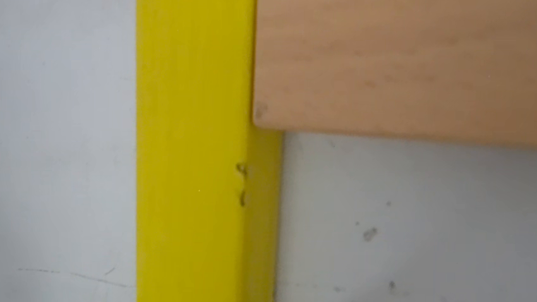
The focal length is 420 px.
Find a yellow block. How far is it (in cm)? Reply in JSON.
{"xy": [207, 157], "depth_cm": 8.0}
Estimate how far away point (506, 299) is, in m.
0.07
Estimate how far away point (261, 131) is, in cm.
7.8
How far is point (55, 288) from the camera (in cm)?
13.9
